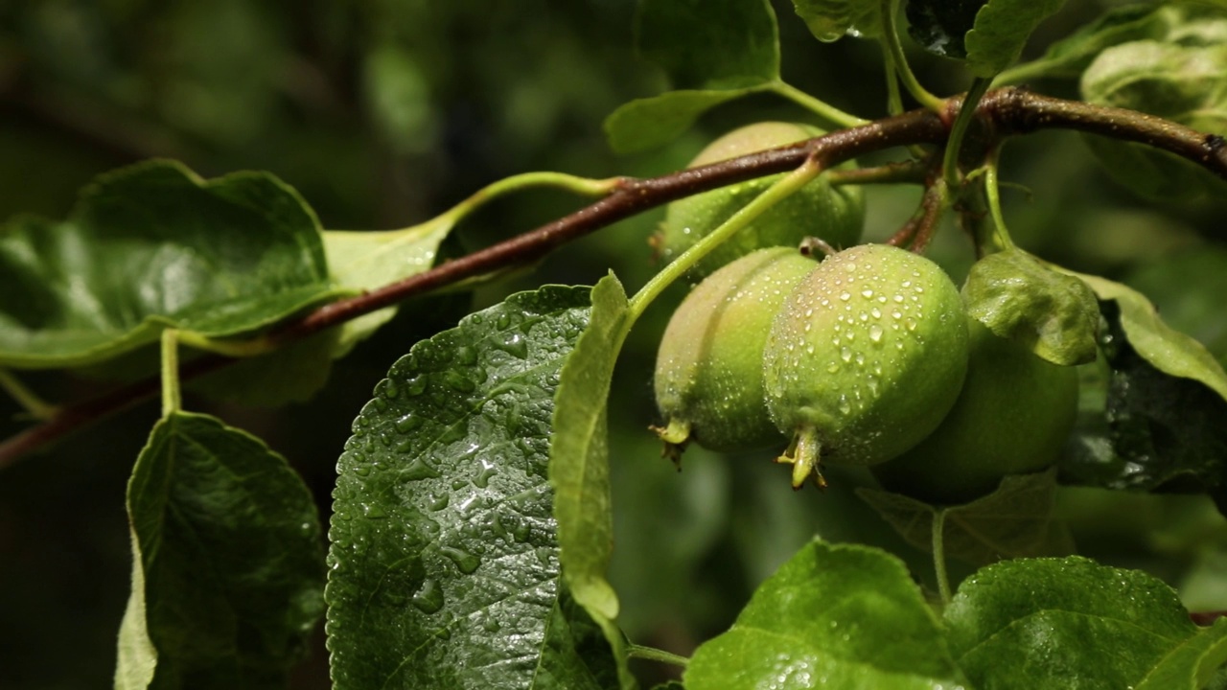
The unripe apple @ [864, 357] width? Tell me briefly.
The physical width of the unripe apple @ [864, 357] comes out to 1.2 inches.
